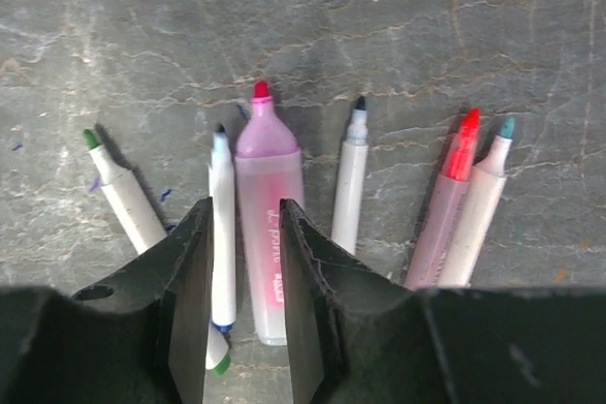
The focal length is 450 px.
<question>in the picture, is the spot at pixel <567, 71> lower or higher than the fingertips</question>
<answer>higher</answer>
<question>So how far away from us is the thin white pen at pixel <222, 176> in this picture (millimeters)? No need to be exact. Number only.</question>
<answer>168</answer>
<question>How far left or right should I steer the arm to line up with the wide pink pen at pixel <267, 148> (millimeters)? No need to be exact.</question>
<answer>right by 7</answer>
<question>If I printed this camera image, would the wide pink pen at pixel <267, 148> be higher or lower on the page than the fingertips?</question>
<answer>higher</answer>
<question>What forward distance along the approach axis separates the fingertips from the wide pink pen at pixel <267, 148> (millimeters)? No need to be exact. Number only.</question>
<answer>18</answer>
